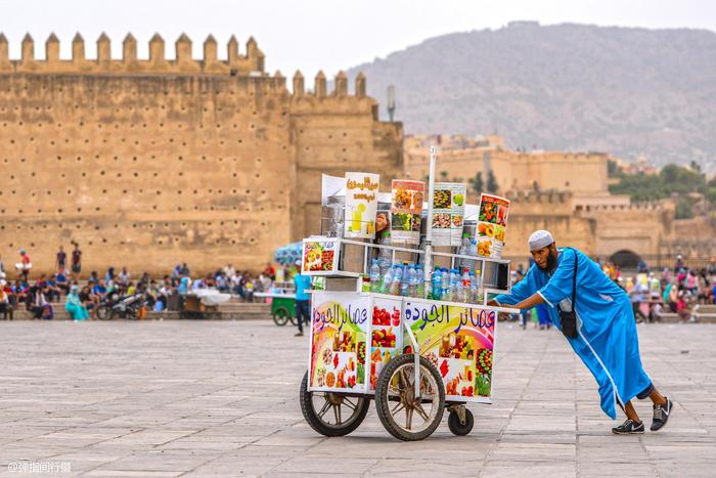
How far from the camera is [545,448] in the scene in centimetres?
1138

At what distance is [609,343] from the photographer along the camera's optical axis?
41.8 ft

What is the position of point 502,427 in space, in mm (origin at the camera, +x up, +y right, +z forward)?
(-1097, 844, 13199)

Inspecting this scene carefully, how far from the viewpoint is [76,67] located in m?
69.1

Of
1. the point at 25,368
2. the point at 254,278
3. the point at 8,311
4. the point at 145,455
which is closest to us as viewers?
the point at 145,455

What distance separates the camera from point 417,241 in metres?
12.8

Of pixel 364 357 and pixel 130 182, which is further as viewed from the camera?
pixel 130 182

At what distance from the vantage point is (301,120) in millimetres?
70425

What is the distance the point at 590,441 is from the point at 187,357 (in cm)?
1252

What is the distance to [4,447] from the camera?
36.7 ft

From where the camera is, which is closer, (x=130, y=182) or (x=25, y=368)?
(x=25, y=368)

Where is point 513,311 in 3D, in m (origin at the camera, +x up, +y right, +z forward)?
(-0.41, 0.87, 12.68)

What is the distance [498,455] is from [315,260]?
80.1 inches

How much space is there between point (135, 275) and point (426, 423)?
56.4 meters

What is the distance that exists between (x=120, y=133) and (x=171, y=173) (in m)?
1.99

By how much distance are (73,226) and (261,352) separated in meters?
43.6

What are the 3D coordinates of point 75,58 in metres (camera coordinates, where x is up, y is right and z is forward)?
(5.49, -8.62, 69.02)

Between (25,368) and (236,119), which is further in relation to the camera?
(236,119)

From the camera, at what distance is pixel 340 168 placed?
70038mm

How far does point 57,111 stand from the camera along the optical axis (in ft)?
225

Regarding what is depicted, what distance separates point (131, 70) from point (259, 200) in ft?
18.3

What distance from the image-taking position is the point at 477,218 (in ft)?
43.3

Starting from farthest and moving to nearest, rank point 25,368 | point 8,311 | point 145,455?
point 8,311 > point 25,368 > point 145,455
